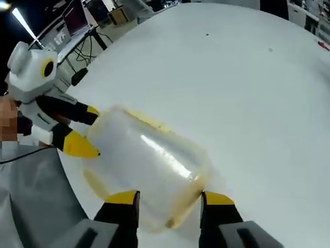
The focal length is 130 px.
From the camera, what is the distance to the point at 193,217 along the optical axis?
0.15 metres

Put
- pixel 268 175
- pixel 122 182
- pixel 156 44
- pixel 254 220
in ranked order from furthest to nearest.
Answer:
pixel 156 44 → pixel 122 182 → pixel 268 175 → pixel 254 220

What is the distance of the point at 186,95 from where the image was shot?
0.849 ft

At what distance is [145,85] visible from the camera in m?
0.31

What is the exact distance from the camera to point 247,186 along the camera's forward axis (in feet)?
0.49

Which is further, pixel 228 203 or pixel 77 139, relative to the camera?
pixel 77 139

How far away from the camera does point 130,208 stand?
0.236ft

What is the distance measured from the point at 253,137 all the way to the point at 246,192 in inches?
3.40

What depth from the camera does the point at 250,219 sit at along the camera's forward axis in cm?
12.4

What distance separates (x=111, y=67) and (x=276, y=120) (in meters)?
0.51

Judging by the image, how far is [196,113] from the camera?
23.4 centimetres

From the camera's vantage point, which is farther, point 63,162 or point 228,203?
point 63,162

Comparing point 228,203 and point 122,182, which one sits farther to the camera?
point 122,182

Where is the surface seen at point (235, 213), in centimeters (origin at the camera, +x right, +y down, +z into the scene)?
(4.7, 6.0, 6.5)

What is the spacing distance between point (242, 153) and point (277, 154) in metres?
0.06

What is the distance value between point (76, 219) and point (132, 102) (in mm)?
308

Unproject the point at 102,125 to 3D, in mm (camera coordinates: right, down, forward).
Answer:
(-148, 2, 292)

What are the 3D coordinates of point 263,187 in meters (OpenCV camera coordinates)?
(0.143, 0.092, 0.140)

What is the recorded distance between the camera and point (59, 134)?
0.12m

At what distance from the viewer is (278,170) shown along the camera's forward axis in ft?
0.46

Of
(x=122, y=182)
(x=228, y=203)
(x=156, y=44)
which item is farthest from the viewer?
(x=156, y=44)

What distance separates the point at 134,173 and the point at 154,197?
5.3cm

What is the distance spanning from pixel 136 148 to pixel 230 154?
0.516ft
